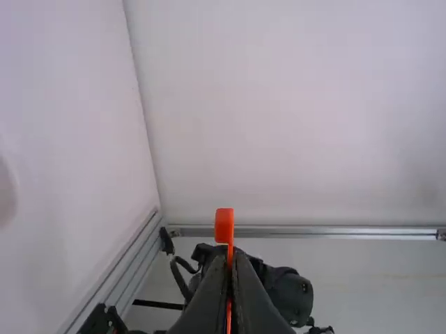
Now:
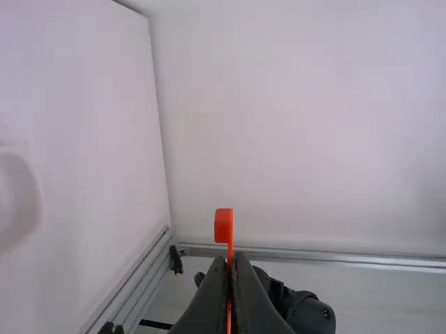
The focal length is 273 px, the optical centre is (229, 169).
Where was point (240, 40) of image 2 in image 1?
[219, 12]
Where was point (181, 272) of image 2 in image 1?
[173, 252]
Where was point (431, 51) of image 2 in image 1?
[415, 17]
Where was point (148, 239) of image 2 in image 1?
[137, 221]
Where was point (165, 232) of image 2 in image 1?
[154, 214]
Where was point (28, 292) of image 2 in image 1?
[13, 280]
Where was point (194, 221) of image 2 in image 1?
[183, 202]
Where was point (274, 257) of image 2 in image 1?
[263, 233]
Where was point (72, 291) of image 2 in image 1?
[60, 277]
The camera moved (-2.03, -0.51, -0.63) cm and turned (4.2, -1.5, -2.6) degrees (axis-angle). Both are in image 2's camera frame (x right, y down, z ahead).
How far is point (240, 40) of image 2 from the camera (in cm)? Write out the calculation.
In image 1: (219, 12)
Lens distortion: small
Corrected for the turn = (219, 12) rotated by (-4.2, 1.5, 2.6) degrees = (233, 38)
Shift in x = 233 - 240 = -7 px, too small to triangulate
Depth by eye ≈ 80.6 cm
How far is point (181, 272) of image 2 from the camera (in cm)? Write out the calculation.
In image 1: (173, 252)
Lens distortion: small
Corrected for the turn = (173, 252) rotated by (-4.2, 1.5, 2.6) degrees = (175, 271)
Shift in x = 175 - 181 = -6 px, too small to triangulate
Depth by eye ≈ 93.8 cm
